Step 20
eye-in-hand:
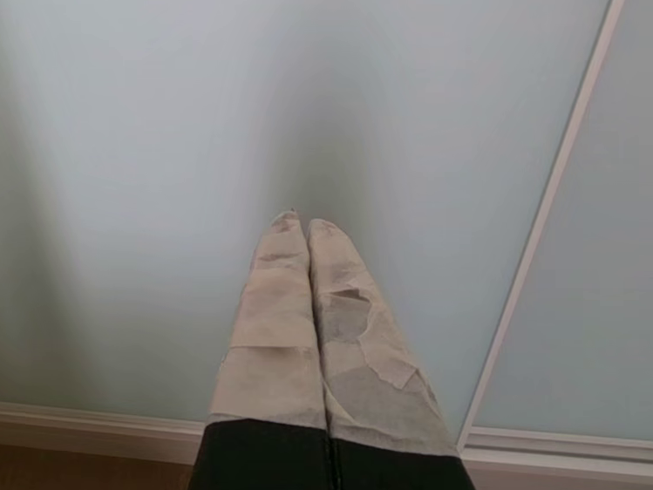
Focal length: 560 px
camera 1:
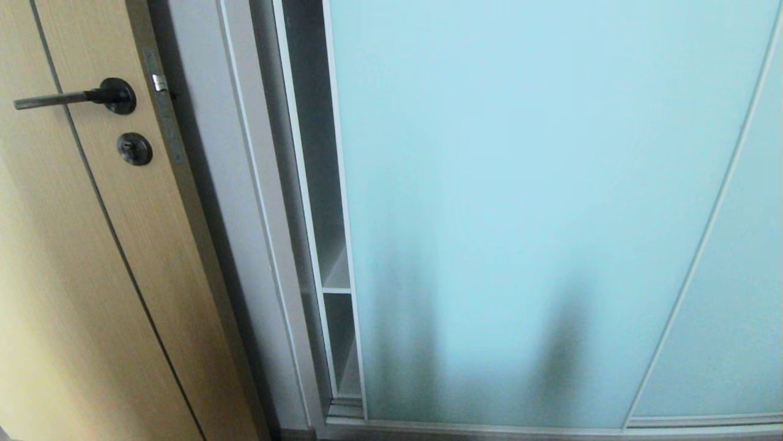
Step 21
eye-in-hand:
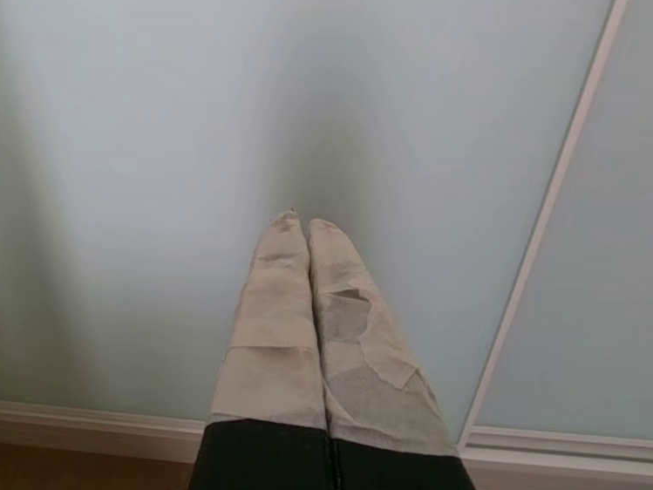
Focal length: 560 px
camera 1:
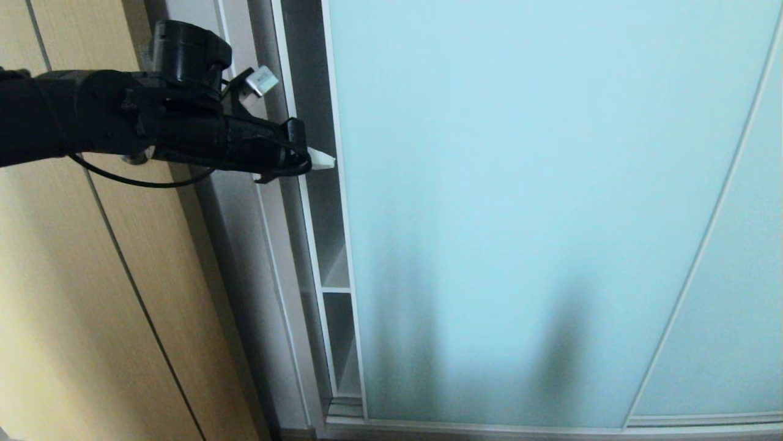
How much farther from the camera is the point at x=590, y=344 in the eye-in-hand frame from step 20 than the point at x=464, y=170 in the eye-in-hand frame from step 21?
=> 0.147 m
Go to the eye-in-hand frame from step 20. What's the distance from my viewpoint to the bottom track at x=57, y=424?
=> ~0.863 m
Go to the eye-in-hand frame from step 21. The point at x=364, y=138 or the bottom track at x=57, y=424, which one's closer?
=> The point at x=364, y=138
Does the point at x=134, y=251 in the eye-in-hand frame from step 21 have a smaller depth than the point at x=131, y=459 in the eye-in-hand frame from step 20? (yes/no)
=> Yes
